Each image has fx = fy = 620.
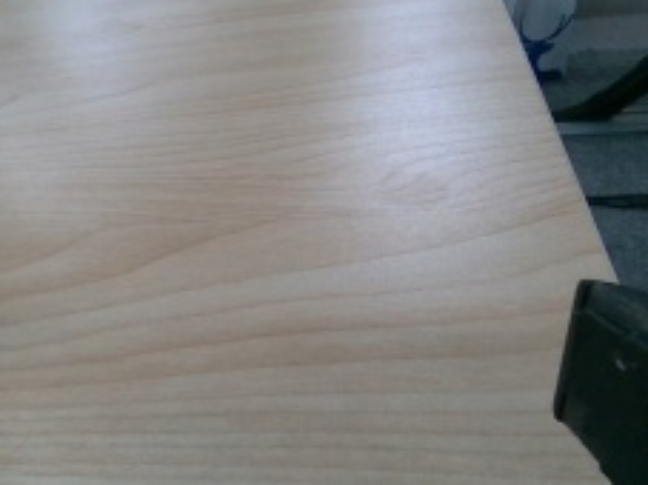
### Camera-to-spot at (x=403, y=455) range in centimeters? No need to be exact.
13

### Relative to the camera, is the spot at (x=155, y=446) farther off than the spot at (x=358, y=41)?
no

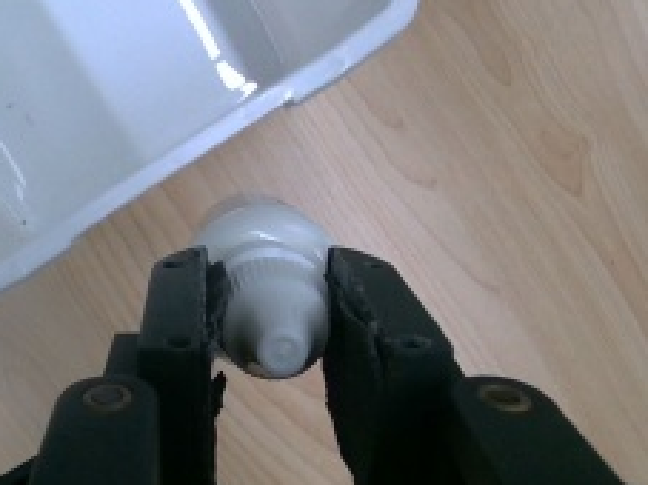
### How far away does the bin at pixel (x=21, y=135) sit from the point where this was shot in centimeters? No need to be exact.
27

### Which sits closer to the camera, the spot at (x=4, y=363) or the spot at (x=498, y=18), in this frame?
spot at (x=4, y=363)

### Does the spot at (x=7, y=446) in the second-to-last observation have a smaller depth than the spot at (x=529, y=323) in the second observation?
yes

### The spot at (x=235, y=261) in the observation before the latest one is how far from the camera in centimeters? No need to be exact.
17

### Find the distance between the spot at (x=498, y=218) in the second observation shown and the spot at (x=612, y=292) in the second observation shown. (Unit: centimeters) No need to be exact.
7

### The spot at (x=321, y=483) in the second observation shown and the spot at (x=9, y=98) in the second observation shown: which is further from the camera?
spot at (x=321, y=483) in the second observation shown

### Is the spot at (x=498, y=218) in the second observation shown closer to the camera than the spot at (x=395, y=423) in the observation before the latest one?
no

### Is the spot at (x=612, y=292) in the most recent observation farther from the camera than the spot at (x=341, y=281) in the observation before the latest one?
yes

